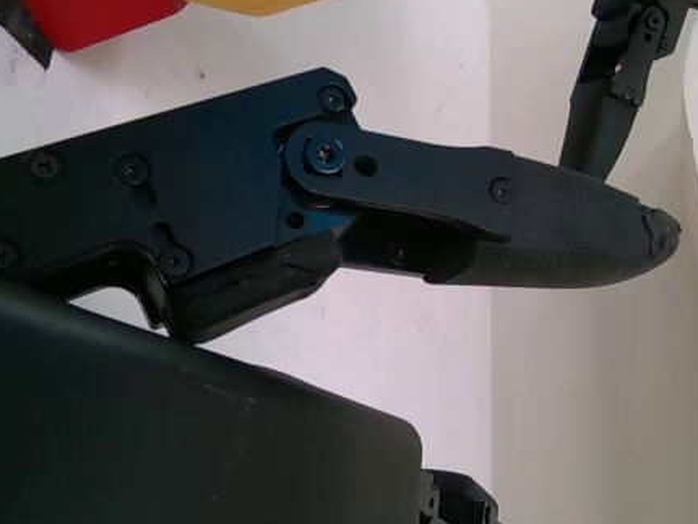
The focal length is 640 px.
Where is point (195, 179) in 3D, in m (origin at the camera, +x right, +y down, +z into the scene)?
(-0.019, -0.010, 0.082)

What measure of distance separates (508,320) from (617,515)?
0.741 feet

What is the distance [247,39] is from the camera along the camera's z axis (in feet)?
0.958

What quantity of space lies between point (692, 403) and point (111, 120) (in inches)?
24.26

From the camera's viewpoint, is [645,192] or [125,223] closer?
[125,223]

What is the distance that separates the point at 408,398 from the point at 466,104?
0.375 m

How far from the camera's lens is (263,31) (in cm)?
30.7

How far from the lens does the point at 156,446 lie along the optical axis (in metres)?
0.064

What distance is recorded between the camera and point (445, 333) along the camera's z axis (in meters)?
0.493

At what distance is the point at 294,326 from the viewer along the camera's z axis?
29.5 centimetres

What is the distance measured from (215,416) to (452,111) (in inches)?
22.96

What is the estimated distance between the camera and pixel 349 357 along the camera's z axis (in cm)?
33.9

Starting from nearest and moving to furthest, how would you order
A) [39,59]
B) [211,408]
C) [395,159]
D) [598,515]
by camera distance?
[211,408] < [395,159] < [39,59] < [598,515]

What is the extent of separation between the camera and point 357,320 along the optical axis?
355 mm

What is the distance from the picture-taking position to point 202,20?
259mm

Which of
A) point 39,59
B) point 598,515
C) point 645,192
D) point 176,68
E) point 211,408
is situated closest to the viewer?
point 211,408

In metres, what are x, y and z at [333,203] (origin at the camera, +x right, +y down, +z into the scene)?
(-0.002, -0.008, 0.087)

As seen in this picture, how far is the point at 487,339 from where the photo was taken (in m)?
0.614

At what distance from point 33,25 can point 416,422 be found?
1.041 ft

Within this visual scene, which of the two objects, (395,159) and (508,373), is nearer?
(395,159)

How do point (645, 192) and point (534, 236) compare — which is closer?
point (534, 236)

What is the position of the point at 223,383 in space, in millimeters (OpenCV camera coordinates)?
(-14, 13, 70)

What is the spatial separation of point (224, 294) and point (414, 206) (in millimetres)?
28
